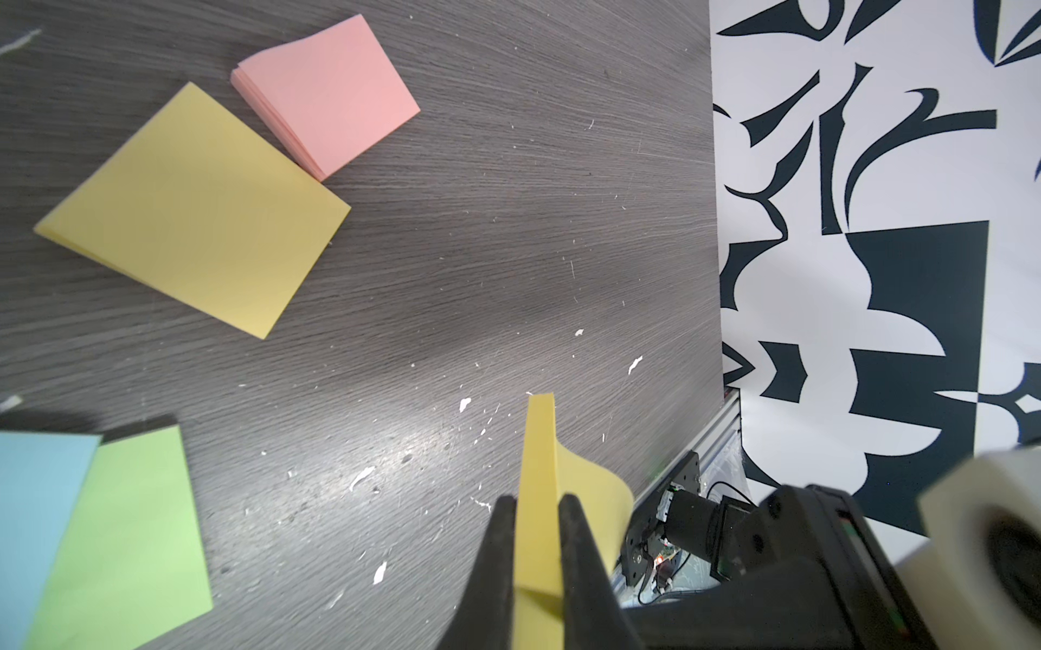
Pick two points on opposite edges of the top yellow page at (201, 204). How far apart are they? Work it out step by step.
True span ≈ 7.4 cm
Opposite edges: (148, 285), (251, 130)
Span in pixels = sqrt((251 - 148)^2 + (285 - 130)^2) = 186 px
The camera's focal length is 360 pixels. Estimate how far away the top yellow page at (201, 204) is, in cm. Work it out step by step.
Depth = focal length * true span / span in pixels = 360 * 7.4 / 186 = 14.3 cm
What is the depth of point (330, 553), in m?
0.200
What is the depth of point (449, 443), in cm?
25.1
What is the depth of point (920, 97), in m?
0.470
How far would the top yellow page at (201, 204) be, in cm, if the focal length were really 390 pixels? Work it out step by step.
Depth = focal length * true span / span in pixels = 390 * 7.4 / 186 = 15.5 cm
